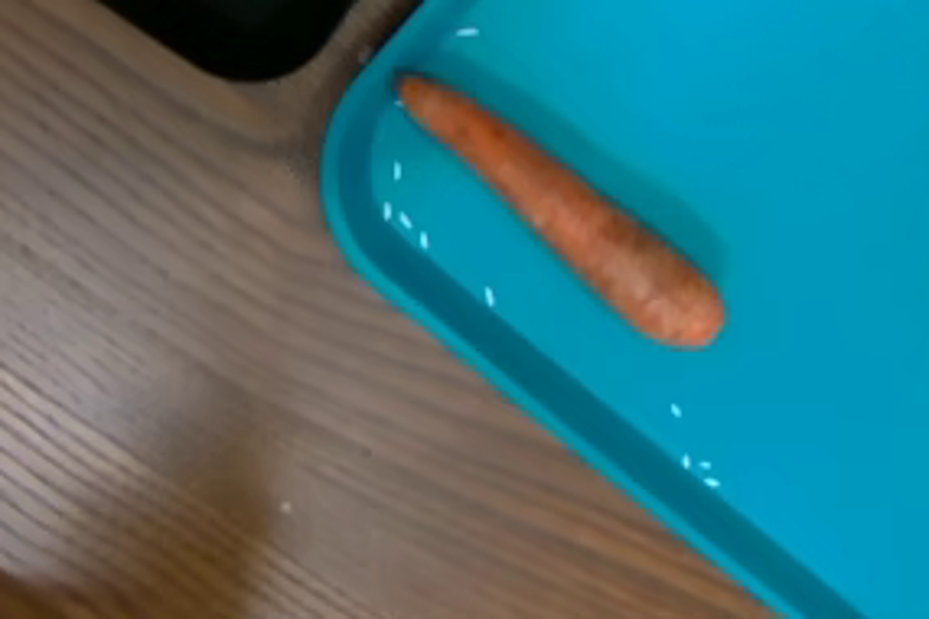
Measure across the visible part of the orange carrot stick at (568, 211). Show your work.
True size: about 12.2 cm
Edge pixels: (415, 75), (710, 337)
Size in the image = sqrt((710 - 415)^2 + (337 - 75)^2) = 395 px
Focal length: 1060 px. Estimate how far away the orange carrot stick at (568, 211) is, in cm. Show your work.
Distance from the camera = focal length * true size / size in the image = 1060 * 12.2 / 395 = 32.7 cm
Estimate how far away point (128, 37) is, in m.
0.318
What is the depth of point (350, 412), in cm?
35.6
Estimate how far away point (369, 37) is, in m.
0.323
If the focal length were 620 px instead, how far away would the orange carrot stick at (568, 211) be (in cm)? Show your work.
Distance from the camera = focal length * true size / size in the image = 620 * 12.2 / 395 = 19.1 cm
